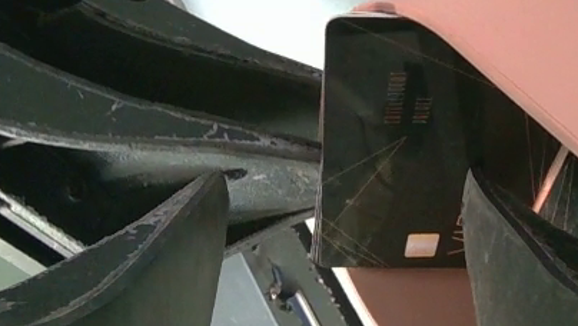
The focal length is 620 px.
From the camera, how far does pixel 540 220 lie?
10.4cm

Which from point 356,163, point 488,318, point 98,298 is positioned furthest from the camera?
point 356,163

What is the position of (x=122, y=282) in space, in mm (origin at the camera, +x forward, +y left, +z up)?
(86, 22, -16)

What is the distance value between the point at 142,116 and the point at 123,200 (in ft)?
0.114

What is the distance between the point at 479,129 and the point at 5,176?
0.376ft

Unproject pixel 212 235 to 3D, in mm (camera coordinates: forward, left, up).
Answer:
(133, 16, -15)

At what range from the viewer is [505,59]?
0.098 m

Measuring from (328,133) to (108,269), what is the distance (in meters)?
0.062

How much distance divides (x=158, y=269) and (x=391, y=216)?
0.233 ft

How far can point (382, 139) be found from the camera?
0.139m

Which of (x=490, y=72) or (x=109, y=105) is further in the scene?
(x=109, y=105)

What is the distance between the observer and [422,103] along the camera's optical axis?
13.1 cm

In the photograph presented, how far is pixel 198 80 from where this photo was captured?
175mm

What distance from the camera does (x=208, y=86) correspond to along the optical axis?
0.176 m

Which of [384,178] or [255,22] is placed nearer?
[384,178]

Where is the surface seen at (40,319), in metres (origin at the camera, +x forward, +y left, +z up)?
(0.070, 0.026, -0.017)

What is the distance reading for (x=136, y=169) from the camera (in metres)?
0.166

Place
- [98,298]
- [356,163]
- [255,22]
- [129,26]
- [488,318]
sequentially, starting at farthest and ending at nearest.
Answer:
[255,22], [129,26], [356,163], [488,318], [98,298]

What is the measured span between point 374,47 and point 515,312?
0.187ft

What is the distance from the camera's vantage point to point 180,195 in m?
0.124

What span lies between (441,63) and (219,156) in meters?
0.058

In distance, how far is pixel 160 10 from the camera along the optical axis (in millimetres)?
173

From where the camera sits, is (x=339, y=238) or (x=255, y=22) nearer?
(x=339, y=238)
